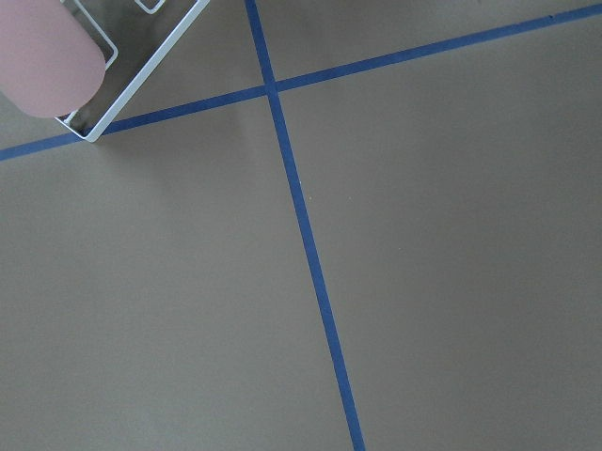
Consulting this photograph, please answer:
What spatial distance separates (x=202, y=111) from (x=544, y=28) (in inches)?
12.68

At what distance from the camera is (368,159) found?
39.7 cm

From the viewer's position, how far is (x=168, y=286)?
15.50 inches

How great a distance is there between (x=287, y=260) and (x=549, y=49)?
30.8 cm

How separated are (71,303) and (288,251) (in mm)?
200

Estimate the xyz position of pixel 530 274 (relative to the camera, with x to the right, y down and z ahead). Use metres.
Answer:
(0.205, 0.042, 0.390)

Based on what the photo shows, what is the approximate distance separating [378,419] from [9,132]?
1.393 ft

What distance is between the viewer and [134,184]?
15.67 inches

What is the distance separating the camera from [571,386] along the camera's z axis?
0.386 m

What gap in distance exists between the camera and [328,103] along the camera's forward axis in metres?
0.399

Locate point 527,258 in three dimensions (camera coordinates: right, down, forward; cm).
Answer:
(20.2, 2.8, 39.1)

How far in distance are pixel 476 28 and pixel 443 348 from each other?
11.50 inches

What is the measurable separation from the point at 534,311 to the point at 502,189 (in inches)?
4.43

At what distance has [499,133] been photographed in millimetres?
396

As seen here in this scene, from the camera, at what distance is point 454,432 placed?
0.385m

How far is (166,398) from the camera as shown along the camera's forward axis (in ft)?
1.278

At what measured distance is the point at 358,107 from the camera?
0.399 m

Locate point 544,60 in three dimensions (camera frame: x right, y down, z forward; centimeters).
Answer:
(22.2, -15.3, 39.8)
